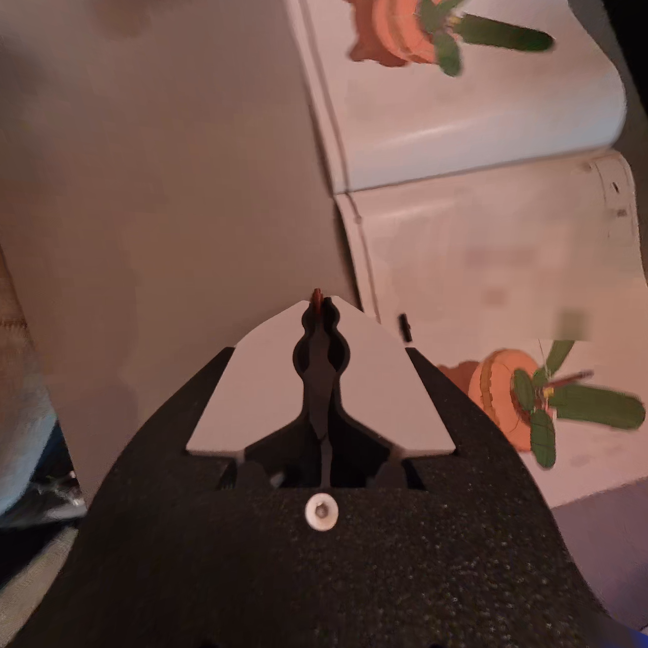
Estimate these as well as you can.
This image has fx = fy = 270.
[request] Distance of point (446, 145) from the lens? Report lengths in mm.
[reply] Approximately 159 mm.
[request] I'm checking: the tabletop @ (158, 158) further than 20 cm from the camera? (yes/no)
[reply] No
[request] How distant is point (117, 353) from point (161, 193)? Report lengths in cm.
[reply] Approximately 8.6 cm.
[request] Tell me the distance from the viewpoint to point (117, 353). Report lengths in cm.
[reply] Looks like 13.6 cm.
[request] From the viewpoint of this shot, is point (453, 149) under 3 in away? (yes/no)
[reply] No
